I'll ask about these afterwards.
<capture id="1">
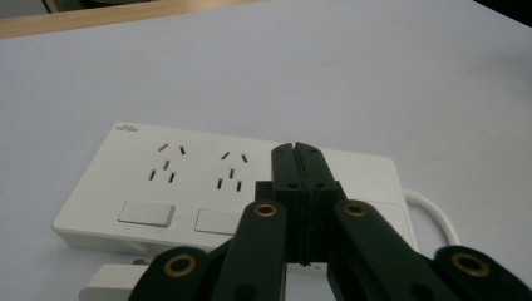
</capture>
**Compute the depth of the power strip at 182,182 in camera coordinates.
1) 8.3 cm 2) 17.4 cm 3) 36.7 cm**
2

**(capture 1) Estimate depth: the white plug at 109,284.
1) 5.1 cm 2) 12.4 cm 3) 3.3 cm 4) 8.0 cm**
2

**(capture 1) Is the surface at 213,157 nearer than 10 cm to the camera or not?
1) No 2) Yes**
1

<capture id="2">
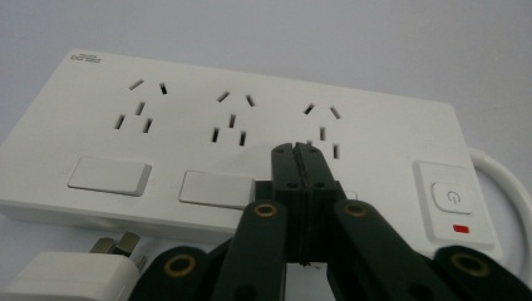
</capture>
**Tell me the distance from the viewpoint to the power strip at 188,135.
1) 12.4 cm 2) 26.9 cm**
1

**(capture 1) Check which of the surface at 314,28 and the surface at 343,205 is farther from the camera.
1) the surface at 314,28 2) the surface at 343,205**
1

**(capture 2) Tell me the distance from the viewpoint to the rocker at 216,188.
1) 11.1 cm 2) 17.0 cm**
1

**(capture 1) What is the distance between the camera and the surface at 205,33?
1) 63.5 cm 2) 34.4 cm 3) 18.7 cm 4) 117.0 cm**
2

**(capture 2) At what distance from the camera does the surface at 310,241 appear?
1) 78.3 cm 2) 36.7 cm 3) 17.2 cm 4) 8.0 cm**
4

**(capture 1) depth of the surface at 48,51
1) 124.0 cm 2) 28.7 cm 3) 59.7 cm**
2

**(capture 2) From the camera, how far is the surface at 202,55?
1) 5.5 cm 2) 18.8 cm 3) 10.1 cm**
2

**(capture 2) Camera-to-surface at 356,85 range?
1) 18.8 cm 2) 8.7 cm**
1

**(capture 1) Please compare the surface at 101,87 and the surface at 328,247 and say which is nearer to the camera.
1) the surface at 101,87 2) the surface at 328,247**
2

